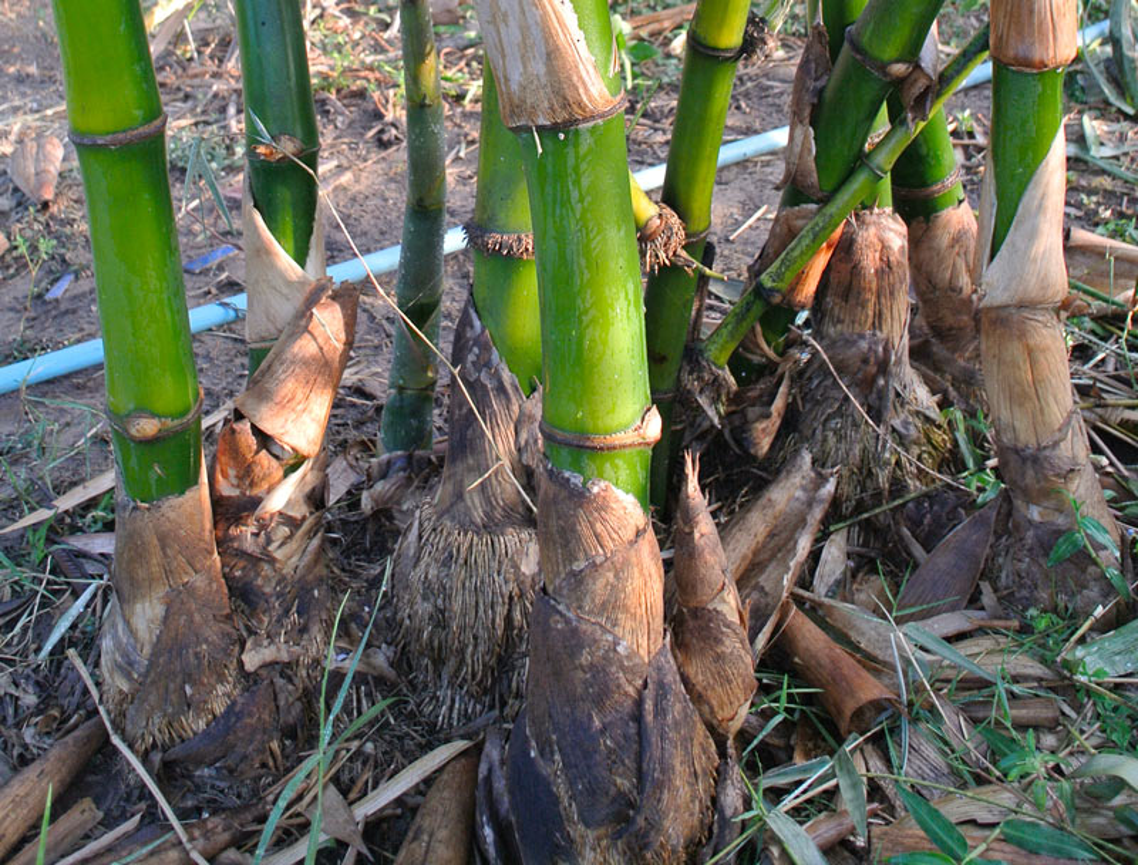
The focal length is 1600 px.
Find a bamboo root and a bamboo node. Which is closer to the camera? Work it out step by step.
Bamboo root: at (471, 548), depth ≈ 119.6 cm
Bamboo node: at (609, 440), depth ≈ 102.6 cm
Comparison: 102.6 < 119.6
Closer: bamboo node
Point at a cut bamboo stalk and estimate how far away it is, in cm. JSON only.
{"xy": [834, 675], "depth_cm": 120.2}
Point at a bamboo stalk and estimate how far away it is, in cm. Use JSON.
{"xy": [831, 216], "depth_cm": 120.2}
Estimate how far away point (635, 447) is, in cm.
103.7
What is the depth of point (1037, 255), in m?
1.139
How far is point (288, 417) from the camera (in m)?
1.158
